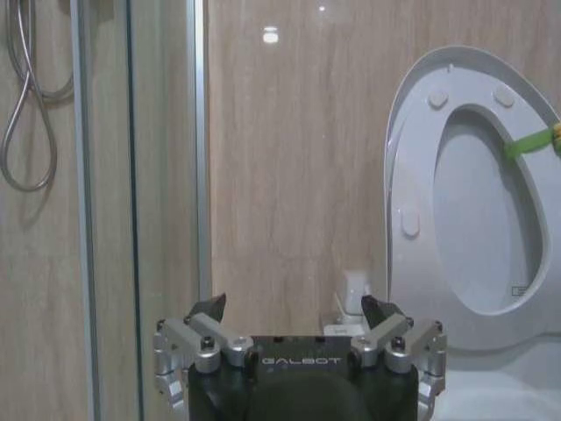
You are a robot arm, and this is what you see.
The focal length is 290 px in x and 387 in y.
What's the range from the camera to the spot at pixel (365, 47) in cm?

81.8 cm

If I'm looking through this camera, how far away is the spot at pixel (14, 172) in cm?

80.0 cm

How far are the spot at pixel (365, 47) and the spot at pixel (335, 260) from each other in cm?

46.9 cm

